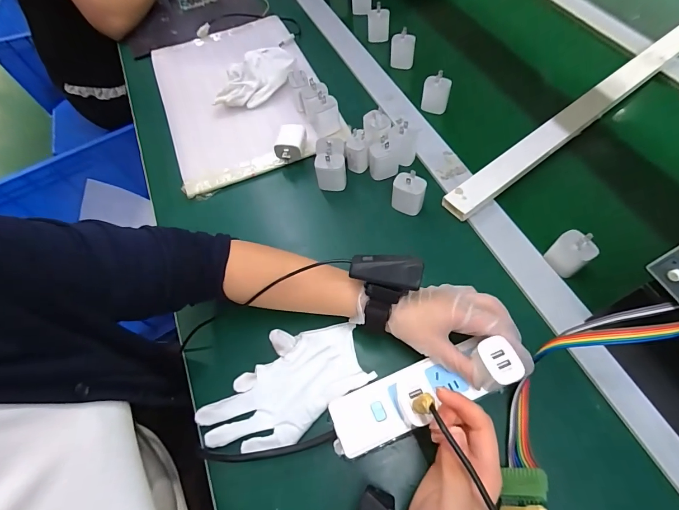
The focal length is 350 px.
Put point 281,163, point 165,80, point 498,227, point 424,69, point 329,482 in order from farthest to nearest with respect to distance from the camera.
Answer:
point 165,80 > point 424,69 > point 281,163 > point 498,227 > point 329,482

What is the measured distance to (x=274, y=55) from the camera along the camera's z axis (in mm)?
615

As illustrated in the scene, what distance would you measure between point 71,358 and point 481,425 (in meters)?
0.31

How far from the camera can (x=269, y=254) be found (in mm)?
388

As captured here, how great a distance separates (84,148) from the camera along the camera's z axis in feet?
2.74

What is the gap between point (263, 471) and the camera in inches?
13.90

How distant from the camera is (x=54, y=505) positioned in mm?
202

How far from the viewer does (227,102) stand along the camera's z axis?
59.1cm

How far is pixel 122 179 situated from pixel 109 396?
836 mm

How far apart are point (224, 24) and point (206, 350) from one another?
25.36 inches

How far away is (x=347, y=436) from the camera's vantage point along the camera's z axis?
0.33m

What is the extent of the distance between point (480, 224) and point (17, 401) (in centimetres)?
48.1

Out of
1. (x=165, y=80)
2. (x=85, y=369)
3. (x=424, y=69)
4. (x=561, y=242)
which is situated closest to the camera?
(x=85, y=369)

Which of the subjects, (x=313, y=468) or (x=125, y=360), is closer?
(x=125, y=360)

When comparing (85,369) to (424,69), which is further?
(424,69)

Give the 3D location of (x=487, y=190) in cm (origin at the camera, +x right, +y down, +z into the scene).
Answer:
(20.3, -8.7, 47.2)

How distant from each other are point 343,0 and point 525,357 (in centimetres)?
84.6

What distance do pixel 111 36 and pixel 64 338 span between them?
0.77 meters

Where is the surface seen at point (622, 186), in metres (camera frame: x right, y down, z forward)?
(0.547, -0.131, 0.666)

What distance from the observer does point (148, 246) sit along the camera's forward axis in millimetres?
328

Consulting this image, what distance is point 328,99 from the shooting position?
20.41 inches

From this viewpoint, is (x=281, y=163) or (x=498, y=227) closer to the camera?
(x=498, y=227)

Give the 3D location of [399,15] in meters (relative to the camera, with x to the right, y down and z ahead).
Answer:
(0.118, -0.471, 0.687)
